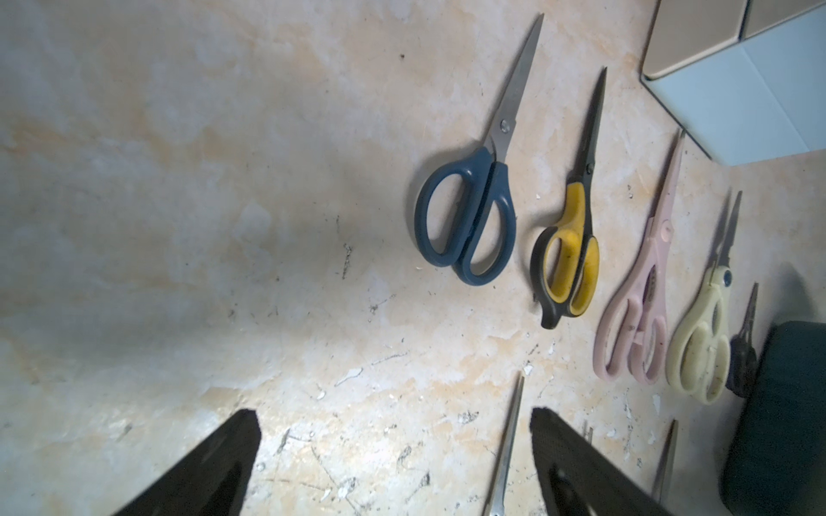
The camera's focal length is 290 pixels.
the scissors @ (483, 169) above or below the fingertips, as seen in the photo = above
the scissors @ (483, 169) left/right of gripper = right
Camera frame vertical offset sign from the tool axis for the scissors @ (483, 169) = up
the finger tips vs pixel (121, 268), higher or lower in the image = lower
